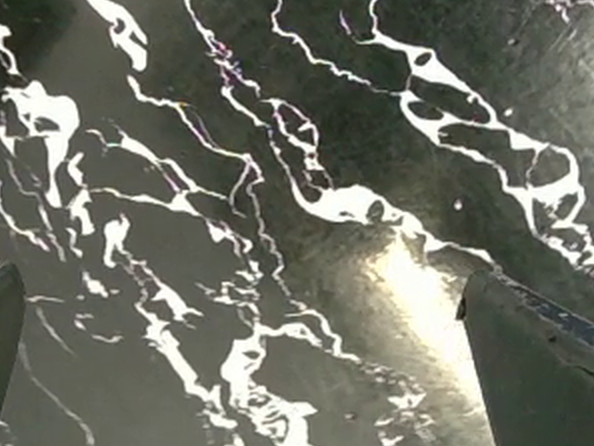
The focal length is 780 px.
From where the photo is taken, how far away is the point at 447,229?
0.304m

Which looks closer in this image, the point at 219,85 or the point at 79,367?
the point at 219,85

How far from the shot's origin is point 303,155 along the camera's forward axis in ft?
1.035

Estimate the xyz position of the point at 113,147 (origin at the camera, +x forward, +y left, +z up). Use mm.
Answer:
(337, 81, 33)

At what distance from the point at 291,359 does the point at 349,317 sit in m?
0.031

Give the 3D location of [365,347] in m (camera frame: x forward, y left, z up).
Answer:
(0.318, -0.027, -0.049)

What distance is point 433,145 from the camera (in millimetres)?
302

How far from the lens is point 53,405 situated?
1.180 feet

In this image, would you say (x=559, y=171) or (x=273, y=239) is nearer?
(x=559, y=171)

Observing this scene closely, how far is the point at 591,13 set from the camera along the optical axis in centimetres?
28.2

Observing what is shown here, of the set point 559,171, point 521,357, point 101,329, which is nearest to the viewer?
point 521,357

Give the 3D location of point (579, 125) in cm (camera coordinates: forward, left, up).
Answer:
(28.8, -10.2, 3.6)

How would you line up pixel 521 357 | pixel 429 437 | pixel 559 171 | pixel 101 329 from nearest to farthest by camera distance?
pixel 521 357
pixel 559 171
pixel 429 437
pixel 101 329

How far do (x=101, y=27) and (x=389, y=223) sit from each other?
15.0cm

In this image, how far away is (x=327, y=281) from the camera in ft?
1.047

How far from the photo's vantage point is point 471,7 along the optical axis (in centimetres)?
29.2

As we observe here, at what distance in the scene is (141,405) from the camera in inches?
13.69

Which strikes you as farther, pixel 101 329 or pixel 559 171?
pixel 101 329

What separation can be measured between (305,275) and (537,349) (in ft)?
0.681

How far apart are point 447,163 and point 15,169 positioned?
0.193 metres

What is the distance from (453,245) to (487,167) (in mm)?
32

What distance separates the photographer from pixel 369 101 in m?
0.306

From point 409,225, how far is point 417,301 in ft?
0.098
